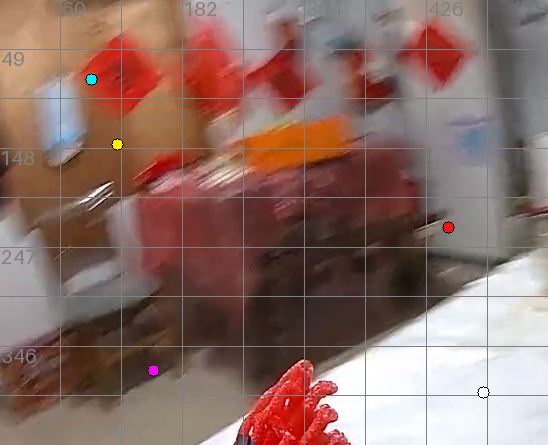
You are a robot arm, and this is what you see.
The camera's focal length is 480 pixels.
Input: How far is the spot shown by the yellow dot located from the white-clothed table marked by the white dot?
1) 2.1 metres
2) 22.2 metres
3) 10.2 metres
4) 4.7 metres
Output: 1) 2.1 metres
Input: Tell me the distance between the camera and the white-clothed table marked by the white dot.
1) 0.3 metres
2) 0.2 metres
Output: 1) 0.3 metres
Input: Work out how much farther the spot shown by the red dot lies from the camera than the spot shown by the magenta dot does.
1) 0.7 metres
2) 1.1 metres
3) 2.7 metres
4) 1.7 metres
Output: 1) 0.7 metres
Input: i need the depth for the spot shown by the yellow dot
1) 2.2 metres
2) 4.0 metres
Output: 1) 2.2 metres
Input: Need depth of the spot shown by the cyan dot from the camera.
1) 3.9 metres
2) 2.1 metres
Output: 2) 2.1 metres
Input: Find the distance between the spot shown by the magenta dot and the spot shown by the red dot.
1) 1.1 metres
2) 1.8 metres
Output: 2) 1.8 metres
